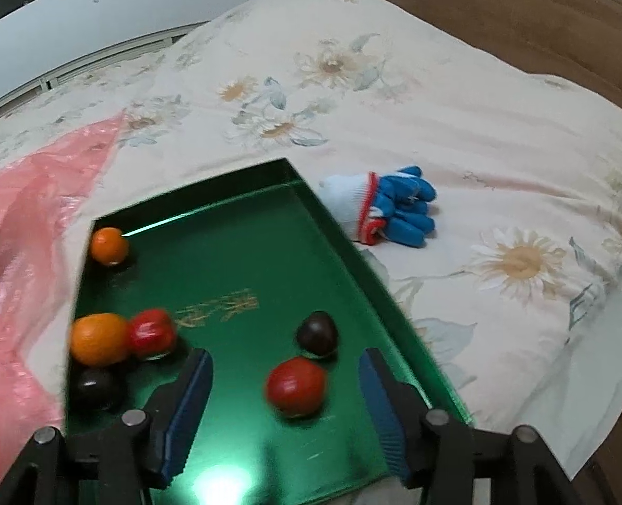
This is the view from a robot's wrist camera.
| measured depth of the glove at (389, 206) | 26.5 centimetres |
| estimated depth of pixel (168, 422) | 6.9 centimetres |
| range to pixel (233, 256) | 26.9 centimetres |
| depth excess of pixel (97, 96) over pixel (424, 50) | 23.9 centimetres |
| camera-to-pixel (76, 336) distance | 16.8 centimetres |
